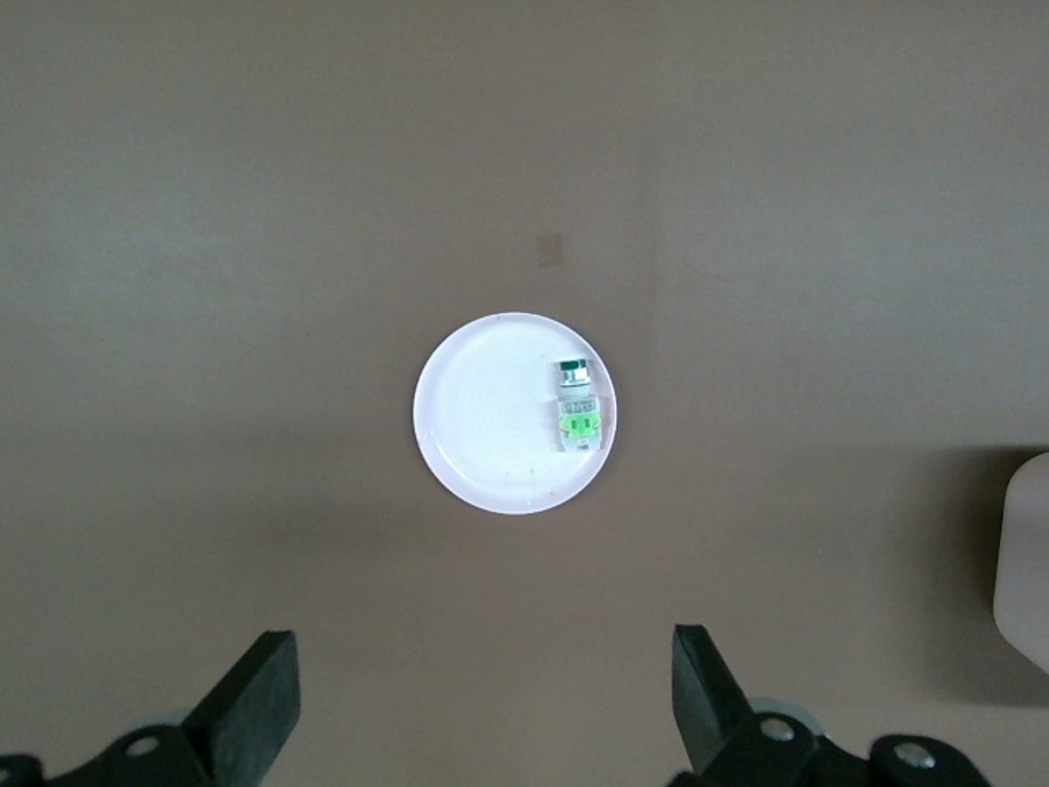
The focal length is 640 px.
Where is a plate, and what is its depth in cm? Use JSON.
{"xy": [485, 392], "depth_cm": 59.0}
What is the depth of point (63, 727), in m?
0.633
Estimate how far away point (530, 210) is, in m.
0.572
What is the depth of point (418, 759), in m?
0.634
